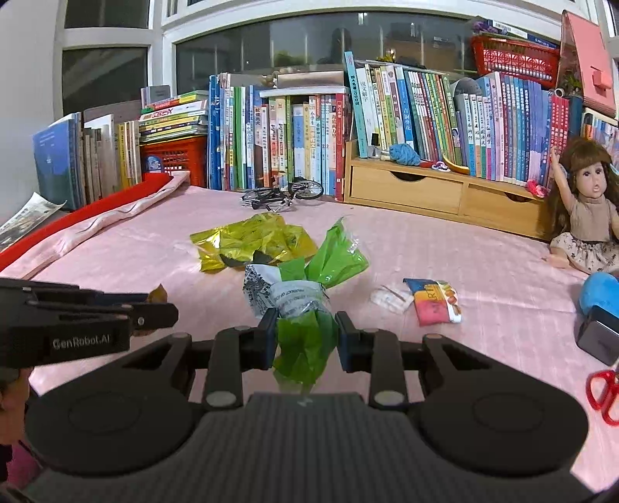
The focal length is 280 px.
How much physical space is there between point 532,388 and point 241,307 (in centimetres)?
27.6

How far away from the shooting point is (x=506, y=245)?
41.6cm

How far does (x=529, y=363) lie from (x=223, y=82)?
750mm

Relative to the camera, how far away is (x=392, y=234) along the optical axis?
0.452 metres

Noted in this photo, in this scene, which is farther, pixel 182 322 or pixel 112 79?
pixel 112 79

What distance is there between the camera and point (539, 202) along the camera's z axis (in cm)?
43.9

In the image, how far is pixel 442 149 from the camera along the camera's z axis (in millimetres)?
548

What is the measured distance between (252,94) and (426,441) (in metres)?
0.696

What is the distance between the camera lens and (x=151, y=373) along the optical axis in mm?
61

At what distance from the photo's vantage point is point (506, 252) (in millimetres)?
394

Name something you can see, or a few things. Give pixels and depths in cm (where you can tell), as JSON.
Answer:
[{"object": "white scrap", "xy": [389, 300], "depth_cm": 29.9}, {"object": "wooden drawers", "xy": [426, 193], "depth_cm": 54.0}, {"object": "doll", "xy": [588, 220]}, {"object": "small colourful packet", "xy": [433, 301], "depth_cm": 27.3}, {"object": "dark box", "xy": [598, 340]}, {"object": "toy bicycle", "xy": [282, 193]}]

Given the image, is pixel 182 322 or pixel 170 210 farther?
pixel 170 210

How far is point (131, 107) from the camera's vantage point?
77.8cm

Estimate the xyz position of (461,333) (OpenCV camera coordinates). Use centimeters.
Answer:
(15.5, 8.7, 24.8)

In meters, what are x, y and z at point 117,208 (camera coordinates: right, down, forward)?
(-0.402, -0.081, 0.516)

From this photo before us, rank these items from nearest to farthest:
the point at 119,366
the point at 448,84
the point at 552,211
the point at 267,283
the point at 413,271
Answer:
1. the point at 119,366
2. the point at 267,283
3. the point at 413,271
4. the point at 552,211
5. the point at 448,84

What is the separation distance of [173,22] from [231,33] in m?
0.235

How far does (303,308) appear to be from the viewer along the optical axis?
133mm
